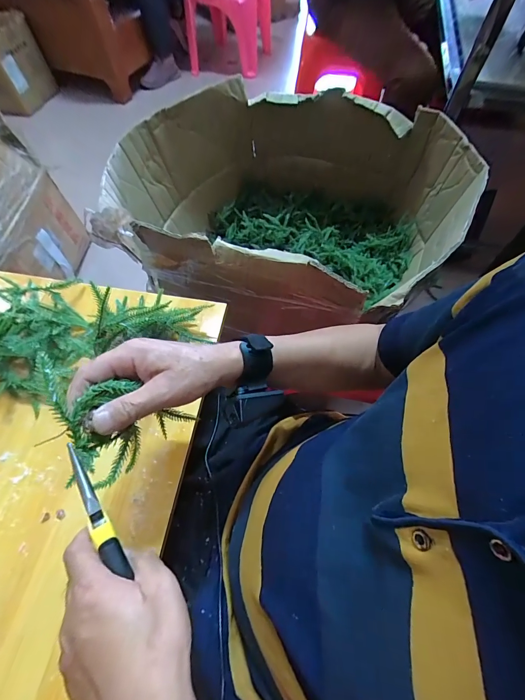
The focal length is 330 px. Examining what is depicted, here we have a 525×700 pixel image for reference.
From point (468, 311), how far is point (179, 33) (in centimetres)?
244.8

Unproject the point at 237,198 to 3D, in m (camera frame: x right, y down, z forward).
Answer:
(-0.085, -0.513, 1.102)

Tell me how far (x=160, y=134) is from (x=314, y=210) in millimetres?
491

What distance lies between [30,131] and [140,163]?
1151 millimetres

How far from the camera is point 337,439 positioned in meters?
0.328

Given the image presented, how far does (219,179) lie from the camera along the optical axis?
1.034 m

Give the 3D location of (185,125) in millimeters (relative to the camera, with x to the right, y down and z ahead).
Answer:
(-201, -583, 845)

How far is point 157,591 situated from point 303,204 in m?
1.037

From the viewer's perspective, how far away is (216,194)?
3.566 feet

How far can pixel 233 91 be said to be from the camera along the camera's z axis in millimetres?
831

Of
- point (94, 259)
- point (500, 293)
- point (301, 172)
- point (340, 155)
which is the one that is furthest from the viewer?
point (94, 259)

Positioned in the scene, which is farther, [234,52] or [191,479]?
[234,52]

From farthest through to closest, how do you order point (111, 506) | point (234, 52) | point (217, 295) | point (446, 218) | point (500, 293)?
point (234, 52)
point (446, 218)
point (217, 295)
point (111, 506)
point (500, 293)

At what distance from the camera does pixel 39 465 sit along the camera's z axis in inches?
15.77

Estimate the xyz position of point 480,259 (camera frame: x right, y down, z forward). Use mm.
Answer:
(736, -304, 1099)

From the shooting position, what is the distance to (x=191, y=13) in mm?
1773

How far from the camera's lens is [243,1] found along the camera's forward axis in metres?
1.720

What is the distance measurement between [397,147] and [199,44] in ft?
5.884

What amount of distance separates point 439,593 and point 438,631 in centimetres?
1.9

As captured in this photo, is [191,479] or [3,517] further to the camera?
[191,479]

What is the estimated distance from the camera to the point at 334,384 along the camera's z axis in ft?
1.302

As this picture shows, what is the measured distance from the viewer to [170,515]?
1.241 ft
